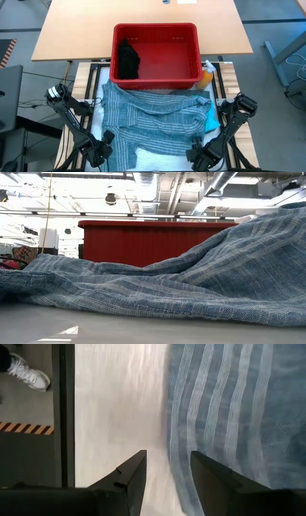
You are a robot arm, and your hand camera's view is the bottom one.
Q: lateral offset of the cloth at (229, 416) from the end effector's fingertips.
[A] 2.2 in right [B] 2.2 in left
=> [A]
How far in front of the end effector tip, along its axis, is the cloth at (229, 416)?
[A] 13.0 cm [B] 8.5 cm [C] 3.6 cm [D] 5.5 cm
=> [C]
